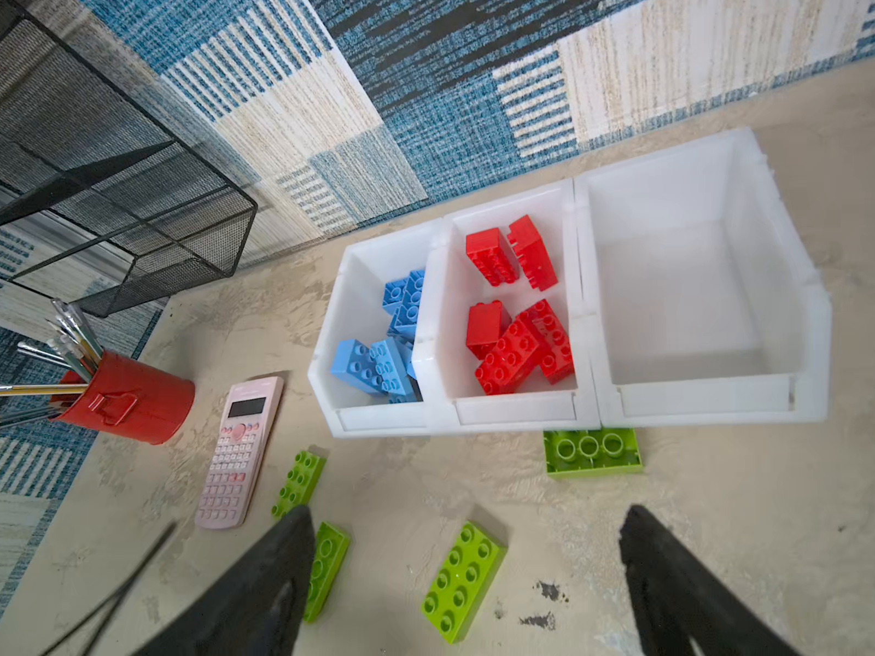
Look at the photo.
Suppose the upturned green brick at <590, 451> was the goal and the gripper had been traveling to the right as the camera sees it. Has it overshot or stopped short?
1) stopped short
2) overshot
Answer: 1)
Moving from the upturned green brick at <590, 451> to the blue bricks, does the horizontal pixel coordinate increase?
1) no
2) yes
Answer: 1)
